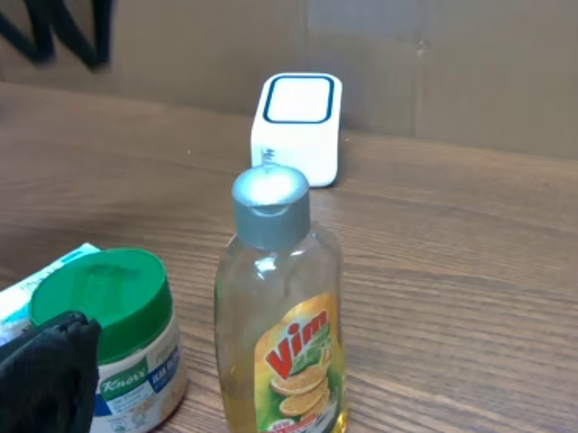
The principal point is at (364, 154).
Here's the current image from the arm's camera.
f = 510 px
where's the jar relative to the fingertips? xyz in m, axes x right, y down, z forward -> [-0.133, 0.034, 0.168]
Starting at the gripper's fingertips, how far do you go along each camera axis (x right, y down, z forward) to get to the bottle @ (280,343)? Answer in m as x, y, z. -> [-0.036, 0.047, 0.124]
